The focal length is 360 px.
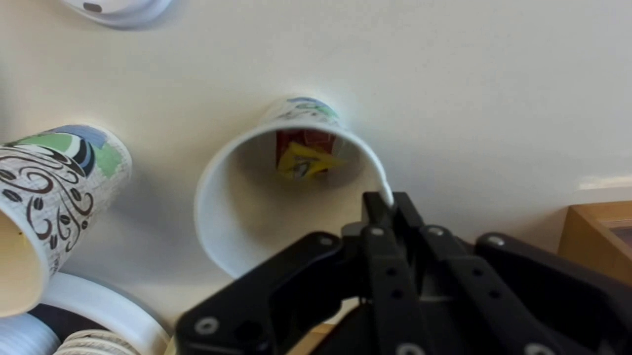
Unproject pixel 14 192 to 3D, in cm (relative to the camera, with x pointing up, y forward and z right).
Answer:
(-0.7, 17.8, -15.0)

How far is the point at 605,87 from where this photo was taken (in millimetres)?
238

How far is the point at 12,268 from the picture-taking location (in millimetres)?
218

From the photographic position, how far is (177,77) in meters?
0.24

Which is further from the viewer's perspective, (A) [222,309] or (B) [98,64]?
(B) [98,64]

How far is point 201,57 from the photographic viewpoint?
0.24m

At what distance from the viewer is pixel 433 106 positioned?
0.25 metres

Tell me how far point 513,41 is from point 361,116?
0.10 m

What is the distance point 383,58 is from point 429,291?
0.540ft

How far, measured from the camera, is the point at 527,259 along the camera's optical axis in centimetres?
11.1

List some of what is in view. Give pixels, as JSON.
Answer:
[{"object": "yellow packet", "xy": [305, 160]}]

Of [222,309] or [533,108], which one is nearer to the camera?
[222,309]

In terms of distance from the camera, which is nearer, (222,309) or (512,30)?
(222,309)

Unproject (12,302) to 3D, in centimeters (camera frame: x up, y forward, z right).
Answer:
(-6.7, 19.6, -16.5)

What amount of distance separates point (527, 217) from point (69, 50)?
0.35m

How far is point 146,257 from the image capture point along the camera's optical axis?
31.6cm

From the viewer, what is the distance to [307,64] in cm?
23.9

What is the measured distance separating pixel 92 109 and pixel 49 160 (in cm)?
6.5
